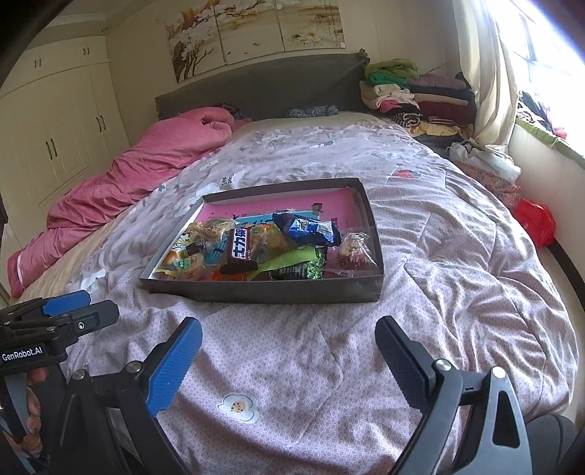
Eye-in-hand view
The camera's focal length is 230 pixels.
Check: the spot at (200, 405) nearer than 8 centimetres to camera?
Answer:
no
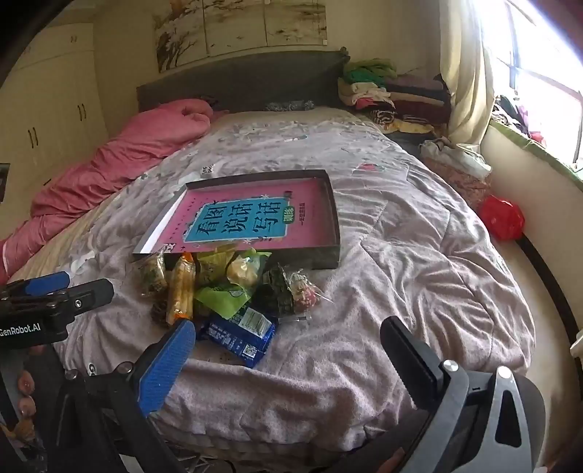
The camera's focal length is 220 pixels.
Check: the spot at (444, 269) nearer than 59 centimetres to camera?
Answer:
yes
